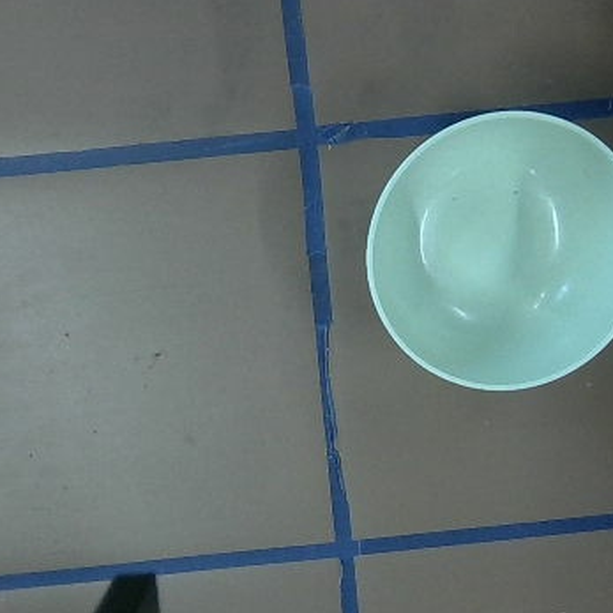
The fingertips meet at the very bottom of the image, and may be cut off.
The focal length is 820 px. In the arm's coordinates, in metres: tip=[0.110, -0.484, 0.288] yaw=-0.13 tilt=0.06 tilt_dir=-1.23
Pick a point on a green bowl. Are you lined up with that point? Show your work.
Green bowl: at (509, 237)
Going straight down, the gripper lands at: (349, 306)
Offset right in the picture ≈ 0.087 m
Offset up in the picture ≈ 0.037 m
Picture right, in the arm's axes = (cos(yaw), sin(yaw)) = (cos(-0.13), sin(-0.13)) = (0.992, -0.130)
Picture up, in the arm's axes = (-sin(yaw), cos(yaw)) = (0.130, 0.992)
Move = offset right × picture right + offset up × picture up = 0.087 × (0.992, -0.130) + 0.037 × (0.130, 0.992) = (0.091, 0.025) m
Goal = tip + move = (0.110, -0.484) + (0.091, 0.025) = (0.201, -0.459) m
Length of the move = √(0.091² + 0.025²) = 0.094 m
Lined up (within 0.02 m)? 0.094 ≥ 0.02, so no
